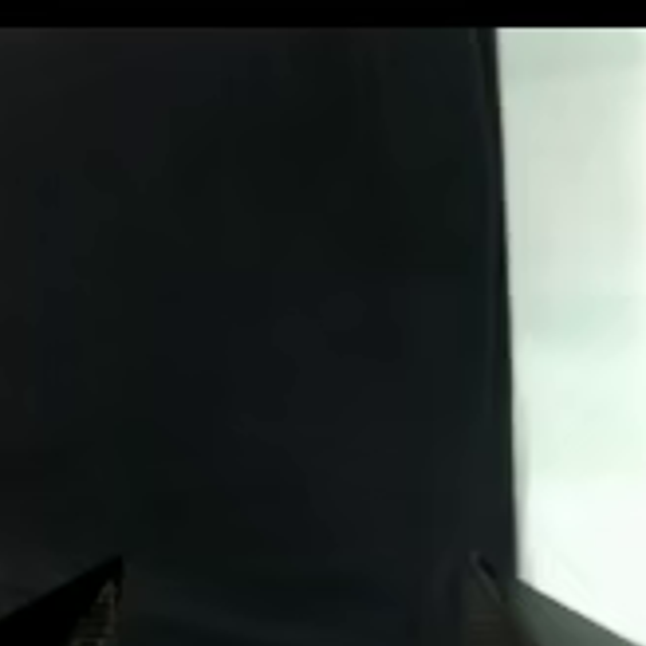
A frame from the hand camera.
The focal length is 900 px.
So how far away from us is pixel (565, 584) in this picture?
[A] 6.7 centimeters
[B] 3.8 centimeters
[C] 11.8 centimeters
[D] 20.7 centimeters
D
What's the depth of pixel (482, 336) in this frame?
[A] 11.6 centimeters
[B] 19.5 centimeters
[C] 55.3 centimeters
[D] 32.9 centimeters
B
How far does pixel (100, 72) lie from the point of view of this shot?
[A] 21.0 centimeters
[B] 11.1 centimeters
A
